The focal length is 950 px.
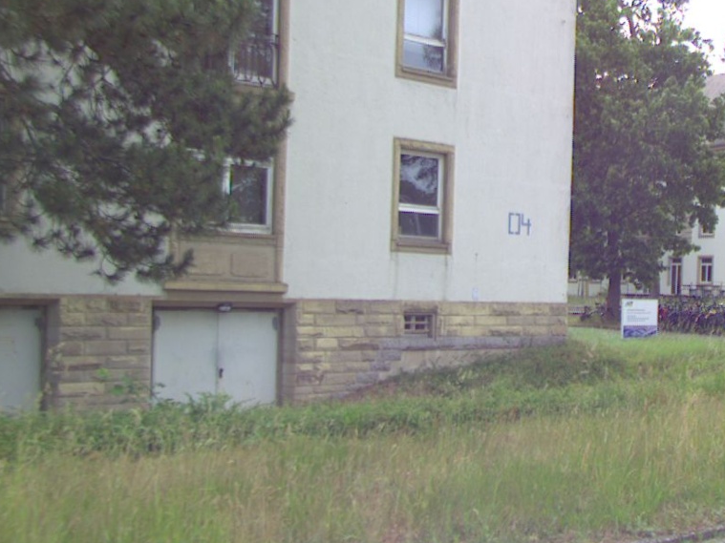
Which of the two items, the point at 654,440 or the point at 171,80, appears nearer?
the point at 654,440

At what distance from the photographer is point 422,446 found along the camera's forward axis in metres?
6.94

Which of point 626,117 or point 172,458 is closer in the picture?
point 172,458

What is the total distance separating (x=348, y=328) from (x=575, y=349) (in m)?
4.87

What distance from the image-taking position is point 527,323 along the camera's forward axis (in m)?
21.4

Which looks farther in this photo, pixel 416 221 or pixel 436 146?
pixel 416 221

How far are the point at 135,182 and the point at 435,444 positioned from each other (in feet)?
12.7

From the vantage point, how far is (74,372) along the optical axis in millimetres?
16555

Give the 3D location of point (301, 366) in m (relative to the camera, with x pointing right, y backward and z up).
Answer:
(-1.11, -18.60, -1.78)

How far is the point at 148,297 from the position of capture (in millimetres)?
17143

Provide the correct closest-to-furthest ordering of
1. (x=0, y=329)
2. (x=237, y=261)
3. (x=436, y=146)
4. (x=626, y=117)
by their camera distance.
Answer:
(x=0, y=329)
(x=237, y=261)
(x=436, y=146)
(x=626, y=117)

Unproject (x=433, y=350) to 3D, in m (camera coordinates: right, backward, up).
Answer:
(1.54, -20.12, -1.62)

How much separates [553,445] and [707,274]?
6500 centimetres

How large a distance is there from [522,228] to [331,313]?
202 inches

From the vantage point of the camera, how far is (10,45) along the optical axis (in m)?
7.51

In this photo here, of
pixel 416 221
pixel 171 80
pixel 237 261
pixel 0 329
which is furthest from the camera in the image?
pixel 416 221

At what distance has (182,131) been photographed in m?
11.2

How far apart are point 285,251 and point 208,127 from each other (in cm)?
731

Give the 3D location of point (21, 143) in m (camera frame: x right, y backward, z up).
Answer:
(-3.16, -9.67, 1.15)

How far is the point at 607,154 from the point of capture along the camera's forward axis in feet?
111

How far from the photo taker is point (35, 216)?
899cm

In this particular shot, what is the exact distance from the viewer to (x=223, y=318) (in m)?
18.3

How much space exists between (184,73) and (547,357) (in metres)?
11.6
